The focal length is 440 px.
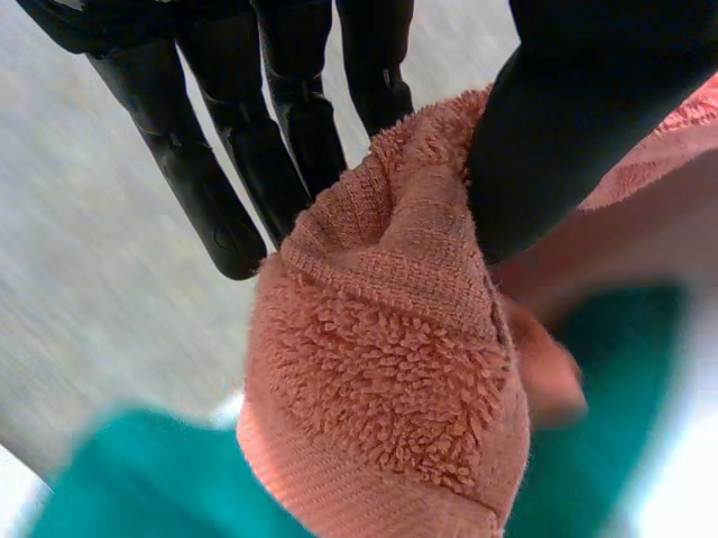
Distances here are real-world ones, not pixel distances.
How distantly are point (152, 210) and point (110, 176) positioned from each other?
57 mm

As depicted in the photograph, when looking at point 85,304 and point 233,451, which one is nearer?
point 233,451

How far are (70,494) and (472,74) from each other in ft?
2.091

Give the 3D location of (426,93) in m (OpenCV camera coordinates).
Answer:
(0.092, -0.248, 0.607)

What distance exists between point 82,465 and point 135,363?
32.6cm

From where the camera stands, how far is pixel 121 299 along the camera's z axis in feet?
1.740

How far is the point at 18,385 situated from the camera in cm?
51.8

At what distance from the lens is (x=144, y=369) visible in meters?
0.553

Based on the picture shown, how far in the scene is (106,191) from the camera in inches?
19.92

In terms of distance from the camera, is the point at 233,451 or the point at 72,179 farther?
the point at 72,179

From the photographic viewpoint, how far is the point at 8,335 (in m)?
0.506

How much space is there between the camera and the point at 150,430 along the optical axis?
253mm

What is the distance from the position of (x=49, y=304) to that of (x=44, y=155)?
0.171m

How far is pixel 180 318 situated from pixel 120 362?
0.090m

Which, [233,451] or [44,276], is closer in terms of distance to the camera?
[233,451]

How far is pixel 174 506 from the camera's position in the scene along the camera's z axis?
21.7 cm

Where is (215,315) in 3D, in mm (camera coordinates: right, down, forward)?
(-184, 55, 563)

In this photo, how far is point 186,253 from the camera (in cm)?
54.1

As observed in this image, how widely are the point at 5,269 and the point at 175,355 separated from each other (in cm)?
21.0

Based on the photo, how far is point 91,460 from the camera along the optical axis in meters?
0.247

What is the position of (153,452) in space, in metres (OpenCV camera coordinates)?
(-0.112, 0.097, 0.236)
